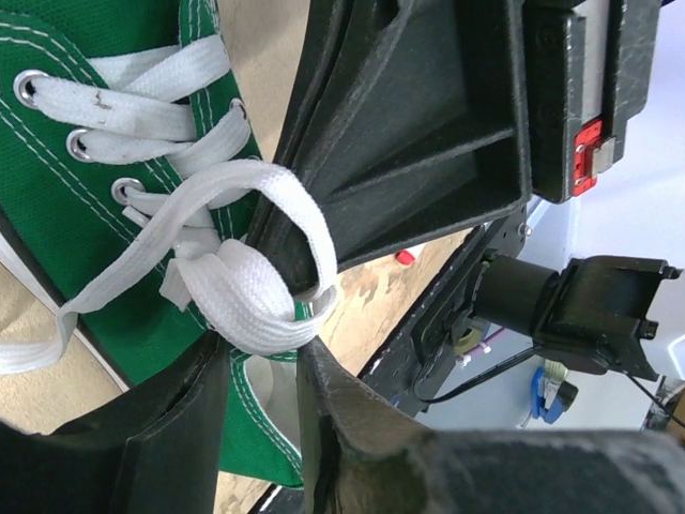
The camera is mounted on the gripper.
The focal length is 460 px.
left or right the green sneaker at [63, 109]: left
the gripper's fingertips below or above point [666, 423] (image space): above
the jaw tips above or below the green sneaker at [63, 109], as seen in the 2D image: below
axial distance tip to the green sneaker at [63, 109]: 1.7 cm
